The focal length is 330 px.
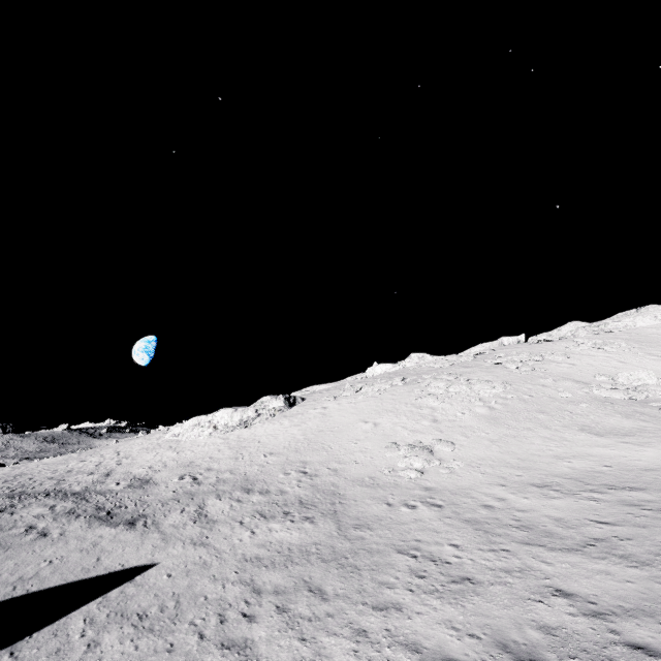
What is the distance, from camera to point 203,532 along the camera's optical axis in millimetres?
14875

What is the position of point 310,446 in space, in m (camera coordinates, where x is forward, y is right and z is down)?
(25.52, -1.55, 8.97)

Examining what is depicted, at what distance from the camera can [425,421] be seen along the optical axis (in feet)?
85.3

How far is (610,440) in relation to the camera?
19000 millimetres

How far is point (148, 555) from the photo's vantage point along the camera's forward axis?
1327 cm

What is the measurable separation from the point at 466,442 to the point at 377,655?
1602 cm

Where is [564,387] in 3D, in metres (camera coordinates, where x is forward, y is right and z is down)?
(27.78, 19.66, 4.82)

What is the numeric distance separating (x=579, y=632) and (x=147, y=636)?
35.3 ft

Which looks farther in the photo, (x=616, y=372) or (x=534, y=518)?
(x=616, y=372)

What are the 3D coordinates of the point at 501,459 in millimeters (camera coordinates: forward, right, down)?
(18922, 9786, 7362)

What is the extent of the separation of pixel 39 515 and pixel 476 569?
21.8m

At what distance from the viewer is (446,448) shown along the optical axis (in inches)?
824

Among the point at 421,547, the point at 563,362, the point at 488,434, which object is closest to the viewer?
the point at 421,547

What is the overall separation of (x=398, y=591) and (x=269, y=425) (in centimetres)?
2595

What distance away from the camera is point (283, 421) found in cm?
3403

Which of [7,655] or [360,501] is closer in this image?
[7,655]

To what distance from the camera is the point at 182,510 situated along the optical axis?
1742 cm

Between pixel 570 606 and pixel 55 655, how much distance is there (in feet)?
43.0

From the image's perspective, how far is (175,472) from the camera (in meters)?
24.3

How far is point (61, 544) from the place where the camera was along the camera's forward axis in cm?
1441

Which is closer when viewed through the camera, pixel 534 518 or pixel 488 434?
pixel 534 518

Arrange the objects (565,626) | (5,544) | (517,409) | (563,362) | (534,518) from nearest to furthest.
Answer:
1. (565,626)
2. (534,518)
3. (5,544)
4. (517,409)
5. (563,362)

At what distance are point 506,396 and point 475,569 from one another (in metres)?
20.0
